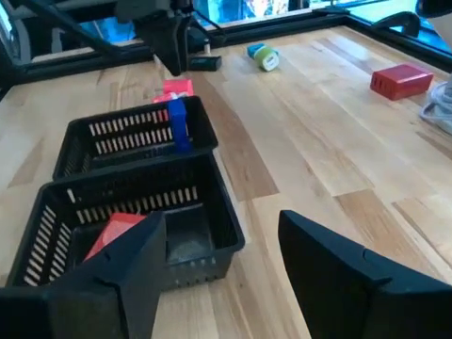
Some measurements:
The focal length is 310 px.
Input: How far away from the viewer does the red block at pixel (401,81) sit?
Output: About 38.6 cm.
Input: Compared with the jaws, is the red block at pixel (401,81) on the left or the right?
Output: Right.
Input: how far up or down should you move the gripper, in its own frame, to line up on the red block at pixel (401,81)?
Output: Up: 2.5 cm.
